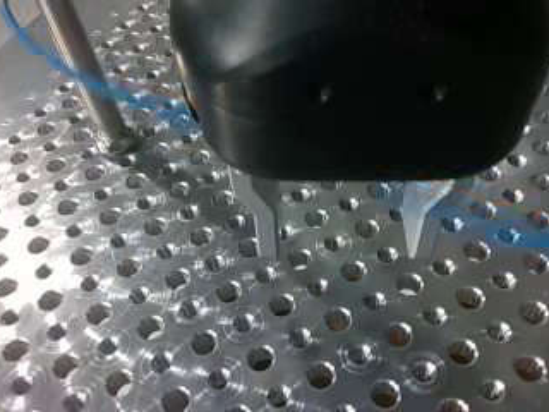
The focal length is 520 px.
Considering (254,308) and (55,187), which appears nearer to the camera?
(254,308)

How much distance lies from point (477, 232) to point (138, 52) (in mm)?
205

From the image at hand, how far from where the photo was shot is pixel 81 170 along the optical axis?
0.772 ft

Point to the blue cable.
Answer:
(539,241)

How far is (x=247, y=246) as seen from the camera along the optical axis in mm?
198

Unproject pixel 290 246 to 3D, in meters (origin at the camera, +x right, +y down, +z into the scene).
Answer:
(0.006, 0.015, 0.195)

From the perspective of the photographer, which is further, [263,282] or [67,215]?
[67,215]

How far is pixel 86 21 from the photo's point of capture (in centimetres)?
32.0

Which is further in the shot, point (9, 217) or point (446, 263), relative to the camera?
point (9, 217)

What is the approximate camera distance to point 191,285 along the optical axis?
0.620 feet

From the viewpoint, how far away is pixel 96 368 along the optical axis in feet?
0.566

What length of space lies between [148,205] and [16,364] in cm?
7.5

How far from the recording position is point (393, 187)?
8.16 inches

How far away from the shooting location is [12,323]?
0.617 feet

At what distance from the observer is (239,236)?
20.1cm

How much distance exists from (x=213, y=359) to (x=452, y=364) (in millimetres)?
75

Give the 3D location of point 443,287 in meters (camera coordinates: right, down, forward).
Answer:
(0.058, 0.028, 0.175)

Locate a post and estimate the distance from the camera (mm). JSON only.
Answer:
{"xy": [83, 71], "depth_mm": 211}

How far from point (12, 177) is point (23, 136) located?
0.027 metres
